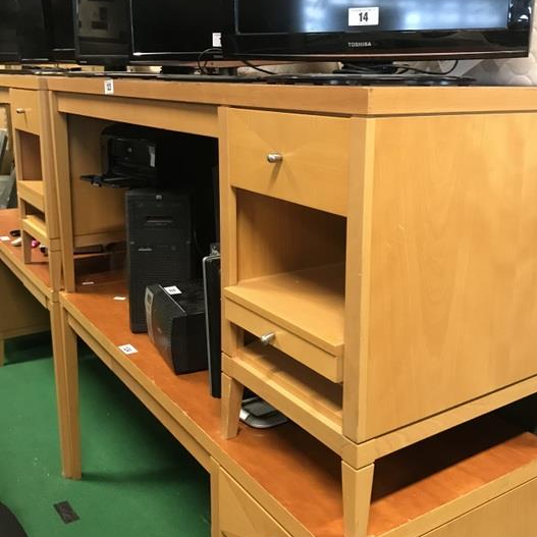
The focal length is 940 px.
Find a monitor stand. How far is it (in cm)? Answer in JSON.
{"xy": [373, 81], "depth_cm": 175.6}
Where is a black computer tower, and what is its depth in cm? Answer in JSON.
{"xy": [156, 245], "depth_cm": 276.8}
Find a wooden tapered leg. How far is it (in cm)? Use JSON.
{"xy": [66, 390], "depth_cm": 314.2}
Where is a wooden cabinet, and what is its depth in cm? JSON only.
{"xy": [400, 269], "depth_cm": 172.5}
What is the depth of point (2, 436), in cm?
357.5
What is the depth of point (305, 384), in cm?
192.3
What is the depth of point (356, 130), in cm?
166.1
